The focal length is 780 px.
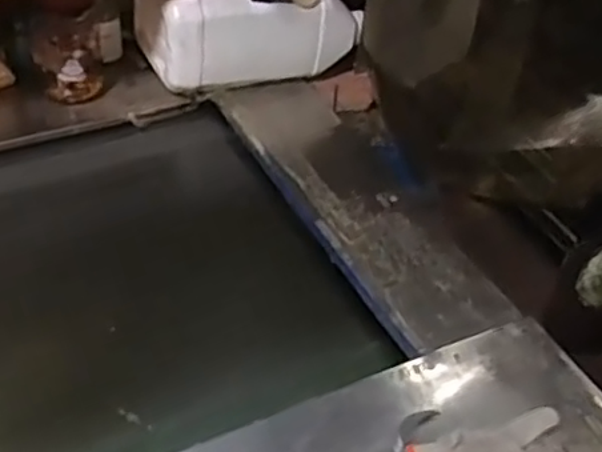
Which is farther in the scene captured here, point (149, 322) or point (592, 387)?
point (149, 322)

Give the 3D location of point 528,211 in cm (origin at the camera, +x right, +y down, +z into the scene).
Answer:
(31.7, -2.0, 109.3)

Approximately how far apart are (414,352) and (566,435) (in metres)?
0.154

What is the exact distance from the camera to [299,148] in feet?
3.179

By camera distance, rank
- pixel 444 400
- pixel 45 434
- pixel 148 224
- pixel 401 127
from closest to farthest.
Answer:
pixel 444 400
pixel 45 434
pixel 148 224
pixel 401 127

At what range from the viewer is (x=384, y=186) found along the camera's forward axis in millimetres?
948

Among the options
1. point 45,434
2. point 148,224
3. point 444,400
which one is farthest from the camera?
point 148,224

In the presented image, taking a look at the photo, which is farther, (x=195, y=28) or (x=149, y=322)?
(x=195, y=28)

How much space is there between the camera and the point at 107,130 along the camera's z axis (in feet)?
3.200

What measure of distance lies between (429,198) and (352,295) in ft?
0.946

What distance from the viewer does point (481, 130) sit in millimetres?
963

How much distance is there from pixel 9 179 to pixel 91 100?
17.4cm

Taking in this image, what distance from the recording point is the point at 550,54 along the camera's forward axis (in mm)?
832

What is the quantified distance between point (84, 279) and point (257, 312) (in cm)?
19.7

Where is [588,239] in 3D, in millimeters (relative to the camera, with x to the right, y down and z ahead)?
(354, 17, 963)

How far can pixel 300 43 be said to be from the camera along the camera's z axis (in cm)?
103.0

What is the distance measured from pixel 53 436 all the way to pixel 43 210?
0.834 ft

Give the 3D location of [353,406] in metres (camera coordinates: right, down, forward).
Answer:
(0.046, 0.158, 0.674)

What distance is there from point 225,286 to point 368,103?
0.393 metres

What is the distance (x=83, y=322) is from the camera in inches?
33.09

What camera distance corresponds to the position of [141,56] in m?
1.079

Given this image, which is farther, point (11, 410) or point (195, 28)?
point (195, 28)

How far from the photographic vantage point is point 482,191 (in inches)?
40.89
